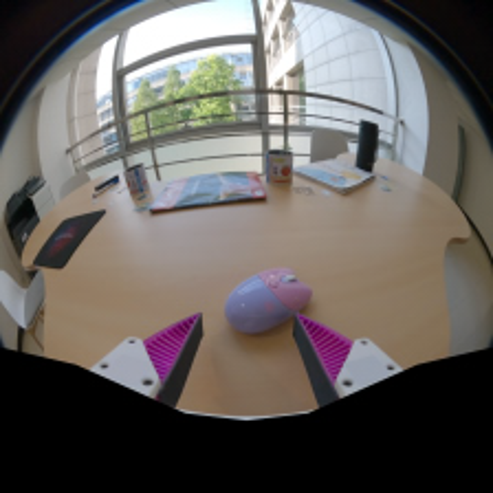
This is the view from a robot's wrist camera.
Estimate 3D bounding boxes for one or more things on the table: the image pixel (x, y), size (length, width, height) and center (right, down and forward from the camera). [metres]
purple and pink computer mouse: [263, 302]; [0.093, 0.054, 0.041]; [0.024, 0.062, 0.203] m

